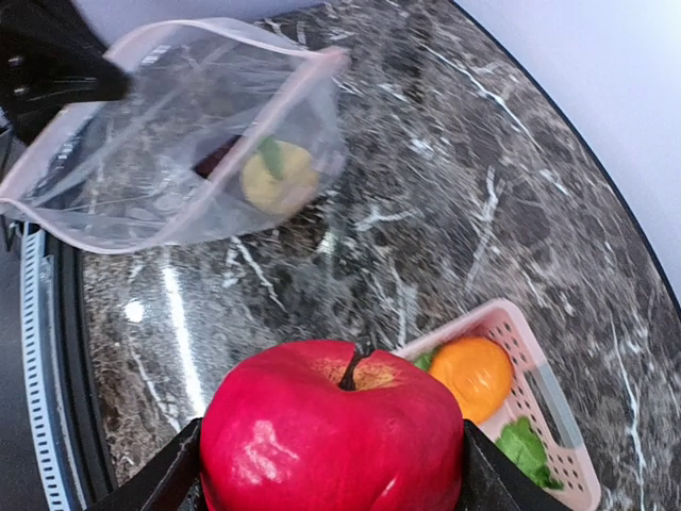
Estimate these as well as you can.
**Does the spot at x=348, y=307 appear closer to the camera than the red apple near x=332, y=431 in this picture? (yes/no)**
No

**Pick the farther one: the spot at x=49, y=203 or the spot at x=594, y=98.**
spot at x=594, y=98

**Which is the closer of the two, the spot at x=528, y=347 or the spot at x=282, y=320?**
spot at x=528, y=347

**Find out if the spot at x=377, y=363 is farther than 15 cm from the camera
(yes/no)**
No

